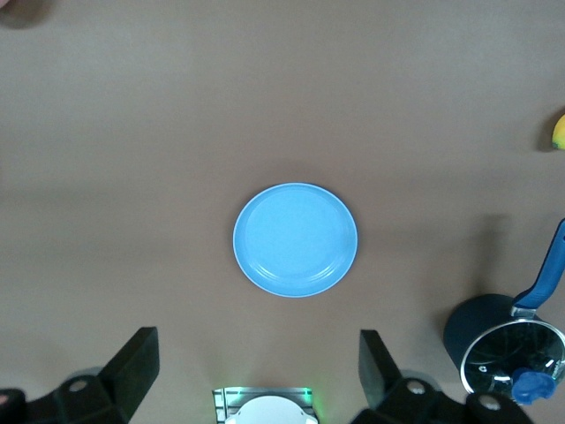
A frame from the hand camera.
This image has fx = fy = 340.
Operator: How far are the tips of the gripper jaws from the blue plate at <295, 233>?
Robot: 0.395 metres
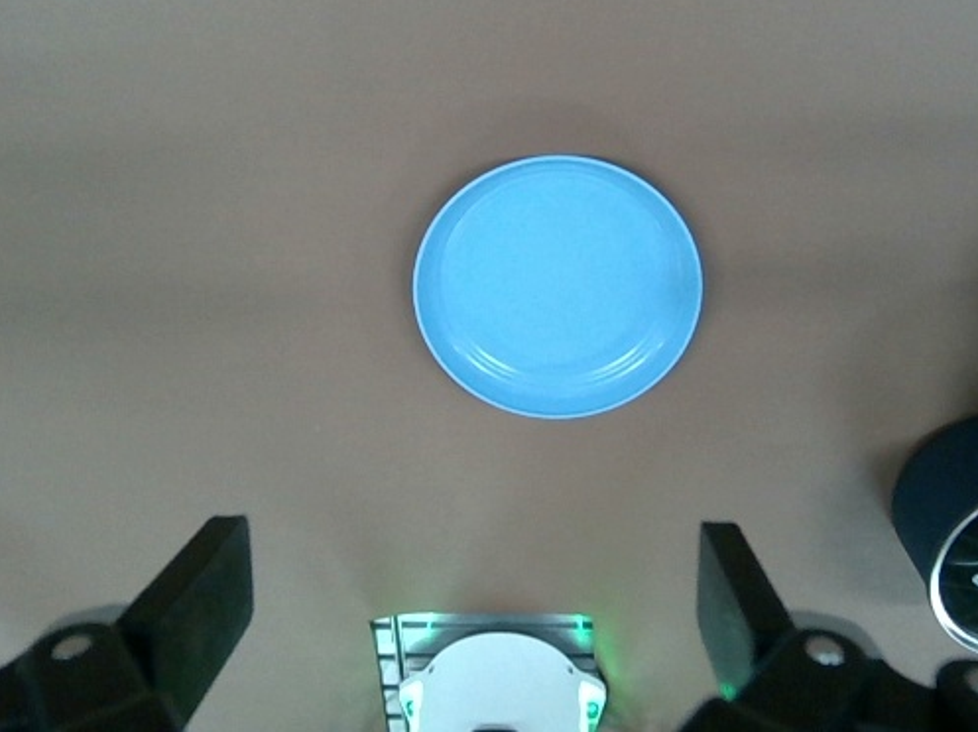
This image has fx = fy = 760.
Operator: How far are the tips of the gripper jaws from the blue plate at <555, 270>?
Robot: 0.375 metres
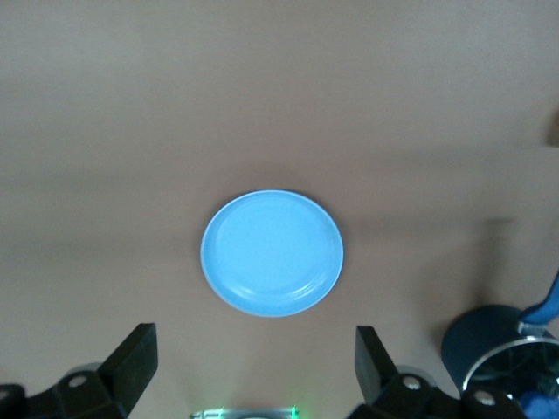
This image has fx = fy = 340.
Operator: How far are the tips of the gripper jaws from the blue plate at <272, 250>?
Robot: 0.323 metres
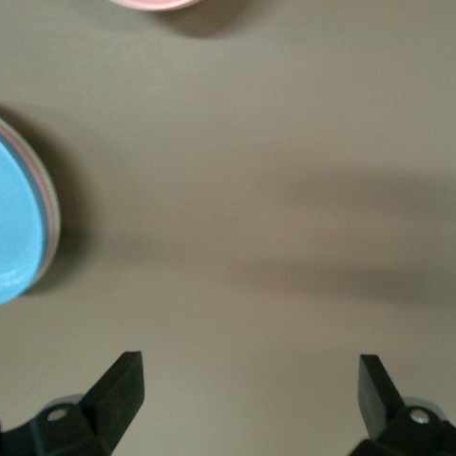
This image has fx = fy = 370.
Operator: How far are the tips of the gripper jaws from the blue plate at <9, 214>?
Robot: 0.312 metres
